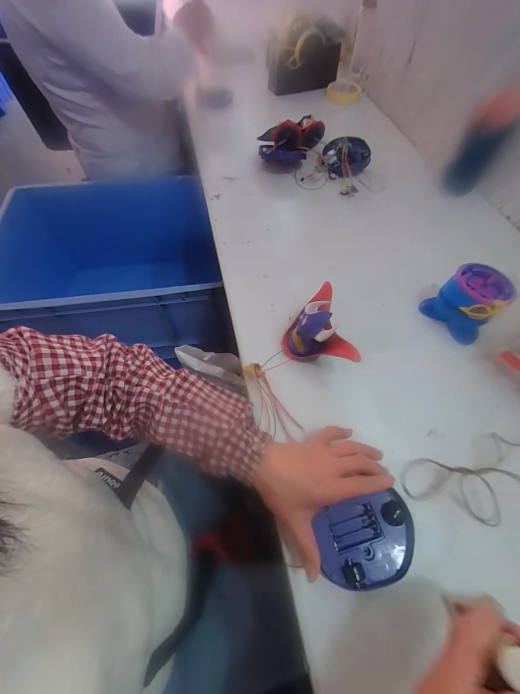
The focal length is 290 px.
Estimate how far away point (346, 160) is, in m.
0.68
